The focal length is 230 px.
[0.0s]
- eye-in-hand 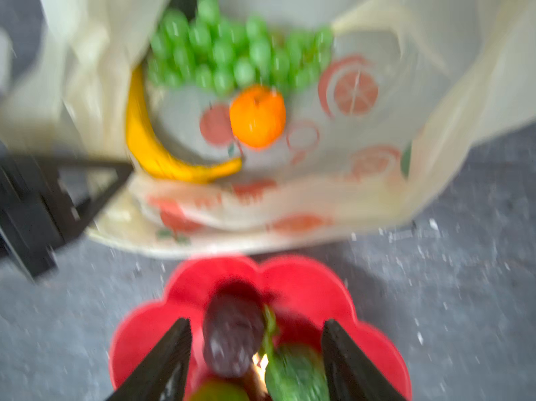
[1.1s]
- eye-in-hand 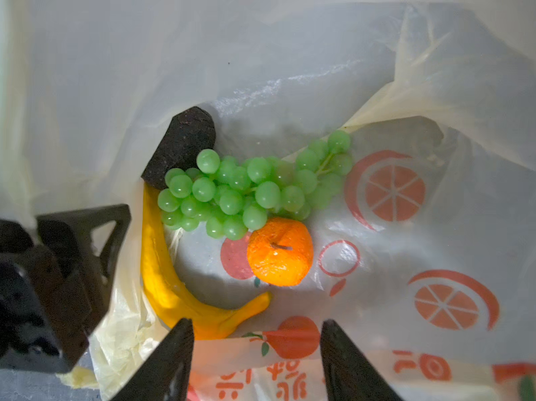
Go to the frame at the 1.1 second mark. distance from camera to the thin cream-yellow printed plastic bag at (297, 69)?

The camera is 229 millimeters from the thin cream-yellow printed plastic bag at (297, 69).

